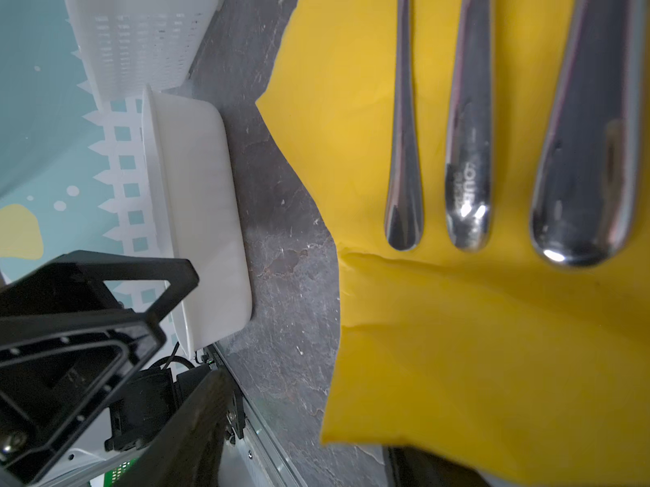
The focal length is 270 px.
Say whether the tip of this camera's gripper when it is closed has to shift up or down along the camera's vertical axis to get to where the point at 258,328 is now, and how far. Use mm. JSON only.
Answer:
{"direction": "down", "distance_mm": 32}

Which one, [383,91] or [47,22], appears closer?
[383,91]

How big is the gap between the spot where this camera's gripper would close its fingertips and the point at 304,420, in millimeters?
147

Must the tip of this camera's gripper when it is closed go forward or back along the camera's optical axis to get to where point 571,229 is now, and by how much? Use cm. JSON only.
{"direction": "back", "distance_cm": 2.6}

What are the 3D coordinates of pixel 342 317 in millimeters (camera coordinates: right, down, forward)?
(8, 33, 133)

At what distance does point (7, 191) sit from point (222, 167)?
1.864 feet

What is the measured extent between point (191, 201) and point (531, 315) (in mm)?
228

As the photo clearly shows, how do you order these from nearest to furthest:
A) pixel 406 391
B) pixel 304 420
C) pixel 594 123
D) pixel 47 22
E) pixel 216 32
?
pixel 594 123 → pixel 406 391 → pixel 304 420 → pixel 216 32 → pixel 47 22

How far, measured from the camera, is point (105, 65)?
0.721ft

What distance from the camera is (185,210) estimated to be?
8.61 inches

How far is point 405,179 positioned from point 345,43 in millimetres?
65

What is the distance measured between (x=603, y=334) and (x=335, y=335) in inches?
4.53

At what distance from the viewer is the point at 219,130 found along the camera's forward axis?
246 millimetres

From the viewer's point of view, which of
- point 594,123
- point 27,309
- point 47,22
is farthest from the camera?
point 47,22

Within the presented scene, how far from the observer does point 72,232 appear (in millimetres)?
537

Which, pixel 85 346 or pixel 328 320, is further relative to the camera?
pixel 328 320

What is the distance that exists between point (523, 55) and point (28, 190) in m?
0.768

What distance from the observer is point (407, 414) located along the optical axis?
0.078 meters

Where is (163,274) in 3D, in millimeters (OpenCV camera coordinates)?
(-90, 16, 144)

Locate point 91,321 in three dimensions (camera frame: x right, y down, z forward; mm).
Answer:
(-91, 28, 99)

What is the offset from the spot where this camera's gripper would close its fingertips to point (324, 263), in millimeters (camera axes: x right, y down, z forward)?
(8, -36, 66)

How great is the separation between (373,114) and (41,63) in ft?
2.477

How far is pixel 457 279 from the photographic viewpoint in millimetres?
95

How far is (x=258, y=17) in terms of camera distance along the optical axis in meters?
0.177

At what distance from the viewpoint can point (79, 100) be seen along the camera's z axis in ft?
1.727

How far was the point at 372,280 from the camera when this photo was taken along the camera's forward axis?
120 mm

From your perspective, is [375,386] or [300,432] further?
[300,432]
